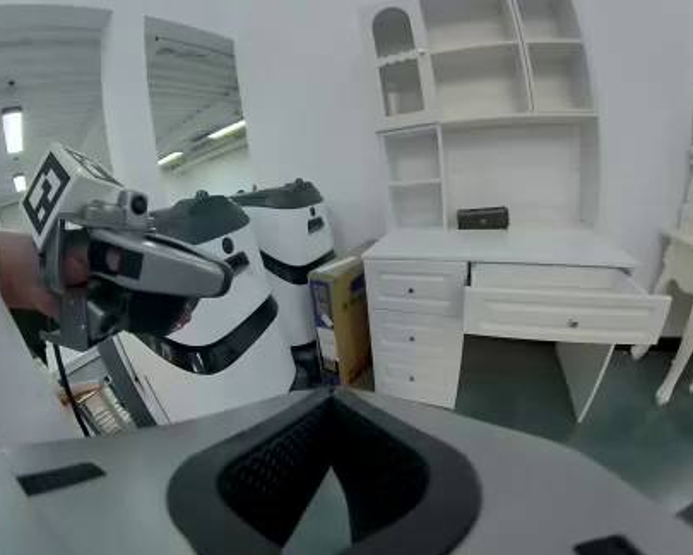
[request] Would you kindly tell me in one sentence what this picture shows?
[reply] The picture shows a room with a white desk and hutch, two white and black machines, and a hand holding a grey gripper-like device.
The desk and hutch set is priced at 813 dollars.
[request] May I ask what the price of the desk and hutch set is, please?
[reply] 813 dollars
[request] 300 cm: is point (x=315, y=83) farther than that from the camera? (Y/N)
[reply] N
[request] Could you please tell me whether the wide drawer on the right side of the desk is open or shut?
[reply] It is open.
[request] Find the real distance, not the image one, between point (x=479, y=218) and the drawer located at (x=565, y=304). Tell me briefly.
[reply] I'd say 68.4 cm.
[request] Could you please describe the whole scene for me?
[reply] A white desk with drawers and a shelved hutch stands against a pale wall, with a small dark box-like object on its top. To the left are two white and black machines and a cardboard box, and a hand is holding a grey gripper-like device with a black and white marker on it. Part of another gripper fills the bottom of the view, above a dark green floor.
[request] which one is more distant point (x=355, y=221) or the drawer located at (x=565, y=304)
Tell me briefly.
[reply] Point (x=355, y=221), by depth.
